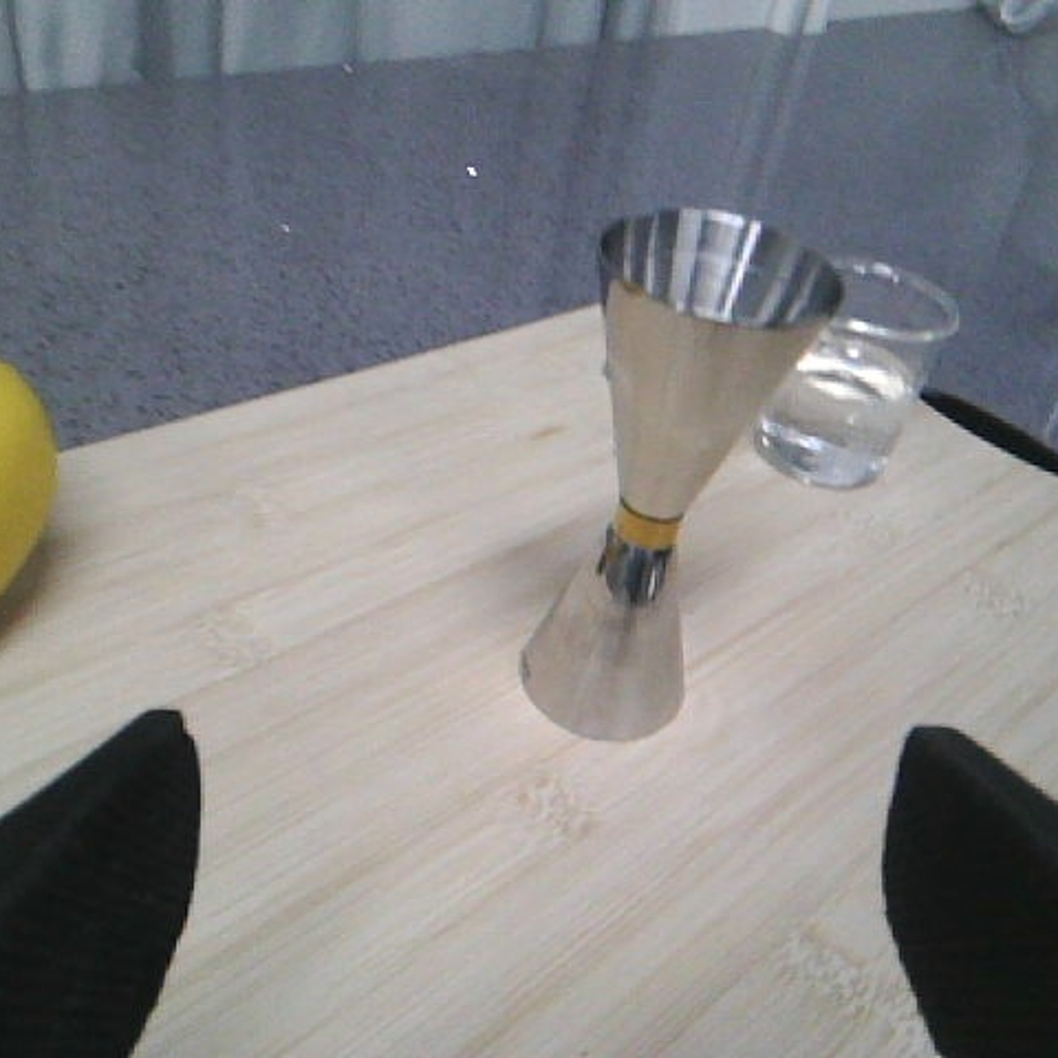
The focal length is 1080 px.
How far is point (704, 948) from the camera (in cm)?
21.4
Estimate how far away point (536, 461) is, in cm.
34.0
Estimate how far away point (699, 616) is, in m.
0.296
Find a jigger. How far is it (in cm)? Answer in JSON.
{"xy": [693, 373], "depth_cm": 19.7}
